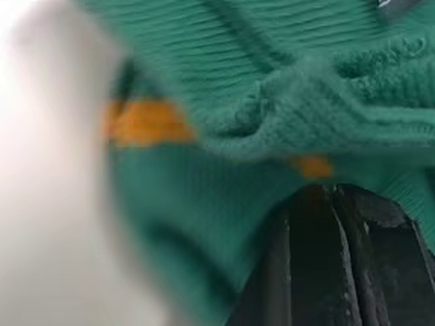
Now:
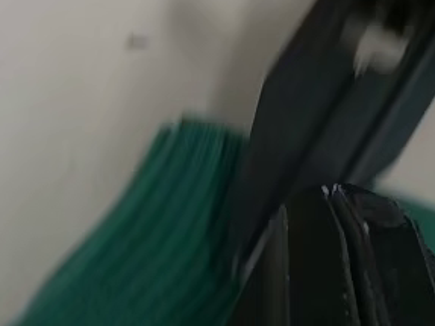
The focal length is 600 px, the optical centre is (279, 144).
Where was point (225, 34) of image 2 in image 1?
out of view
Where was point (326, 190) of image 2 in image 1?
on the gripper
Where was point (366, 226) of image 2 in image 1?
on the gripper
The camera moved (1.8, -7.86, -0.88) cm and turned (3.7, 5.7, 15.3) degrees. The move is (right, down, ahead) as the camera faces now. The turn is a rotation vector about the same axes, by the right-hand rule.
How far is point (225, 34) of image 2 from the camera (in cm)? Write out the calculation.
Same point in image 1: out of view, so can't triangulate
Estimated depth ≈ 21.2 cm
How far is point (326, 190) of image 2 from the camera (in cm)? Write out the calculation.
Same point in image 1: it moves with the camera, so can't triangulate
Estimated depth ≈ 8.5 cm
